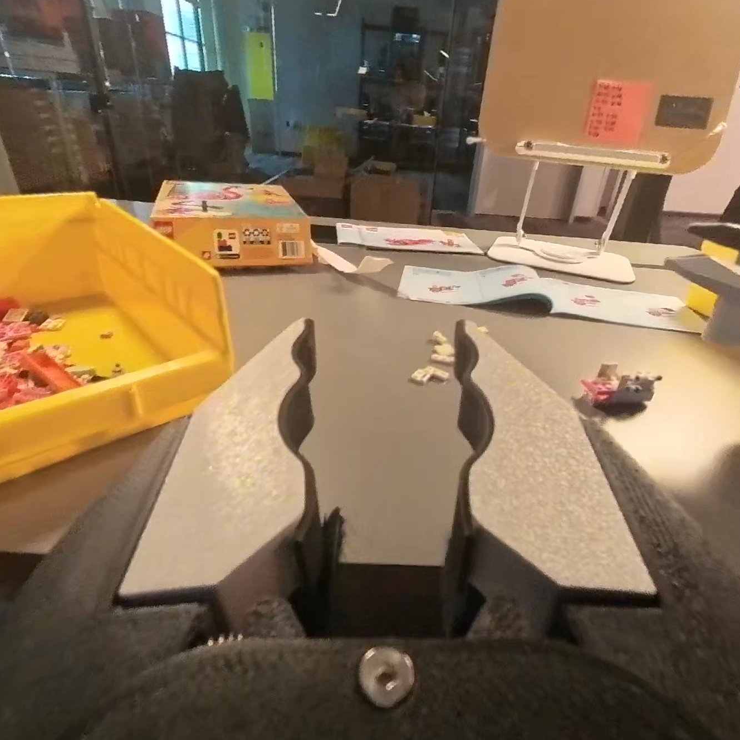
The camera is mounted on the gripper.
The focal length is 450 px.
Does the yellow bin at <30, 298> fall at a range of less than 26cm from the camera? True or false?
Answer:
False
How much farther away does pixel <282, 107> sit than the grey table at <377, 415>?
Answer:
It's 422.2cm farther away.
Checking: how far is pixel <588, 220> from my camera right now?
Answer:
It's about 423.3cm away.
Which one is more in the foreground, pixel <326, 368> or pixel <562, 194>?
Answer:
Pixel <326, 368>.
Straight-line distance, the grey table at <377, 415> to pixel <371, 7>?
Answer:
It's about 504.8cm.
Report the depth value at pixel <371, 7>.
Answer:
I'd estimate 411.9cm.
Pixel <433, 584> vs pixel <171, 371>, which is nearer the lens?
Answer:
Pretty sure it's pixel <433, 584>.
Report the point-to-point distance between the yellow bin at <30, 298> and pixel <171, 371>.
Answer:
28.4cm
